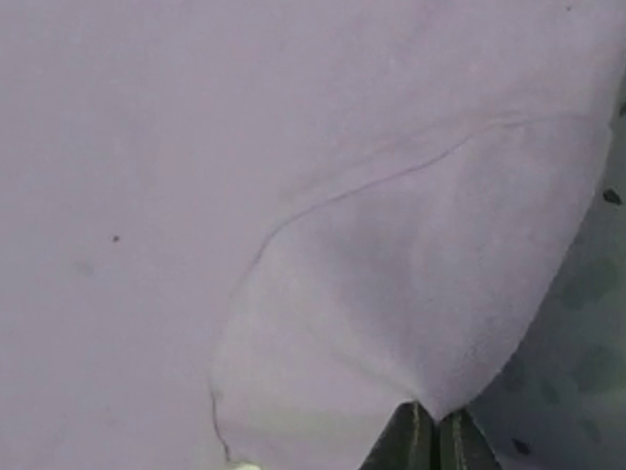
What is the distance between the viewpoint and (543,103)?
0.236 m

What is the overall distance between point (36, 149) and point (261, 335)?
0.562 feet

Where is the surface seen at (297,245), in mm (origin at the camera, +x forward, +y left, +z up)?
(301, 5, -4)

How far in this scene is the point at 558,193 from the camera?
8.77 inches

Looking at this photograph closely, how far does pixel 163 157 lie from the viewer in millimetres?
358

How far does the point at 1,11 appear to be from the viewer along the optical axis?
42.8 cm

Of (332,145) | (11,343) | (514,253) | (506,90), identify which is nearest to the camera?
(514,253)

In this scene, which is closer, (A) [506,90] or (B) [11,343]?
(A) [506,90]

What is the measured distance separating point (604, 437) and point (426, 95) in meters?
0.121

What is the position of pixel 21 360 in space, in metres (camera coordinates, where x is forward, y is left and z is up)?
(0.450, 0.150, -0.066)

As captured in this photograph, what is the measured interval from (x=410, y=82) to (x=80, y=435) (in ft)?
0.841

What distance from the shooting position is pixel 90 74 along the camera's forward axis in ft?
1.269

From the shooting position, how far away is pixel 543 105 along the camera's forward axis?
0.775 ft

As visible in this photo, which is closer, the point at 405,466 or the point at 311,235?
the point at 405,466

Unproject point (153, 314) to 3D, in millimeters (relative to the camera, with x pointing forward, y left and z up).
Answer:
(373, 69, -35)

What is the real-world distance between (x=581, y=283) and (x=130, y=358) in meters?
0.225

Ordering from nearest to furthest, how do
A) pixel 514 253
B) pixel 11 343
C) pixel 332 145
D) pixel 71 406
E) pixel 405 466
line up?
1. pixel 405 466
2. pixel 514 253
3. pixel 332 145
4. pixel 71 406
5. pixel 11 343

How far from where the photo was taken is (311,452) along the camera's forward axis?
298 mm

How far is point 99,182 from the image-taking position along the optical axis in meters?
0.390

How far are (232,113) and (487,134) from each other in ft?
0.384

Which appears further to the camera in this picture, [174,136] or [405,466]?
[174,136]

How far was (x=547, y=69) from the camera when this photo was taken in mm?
236

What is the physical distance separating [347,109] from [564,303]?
101 mm
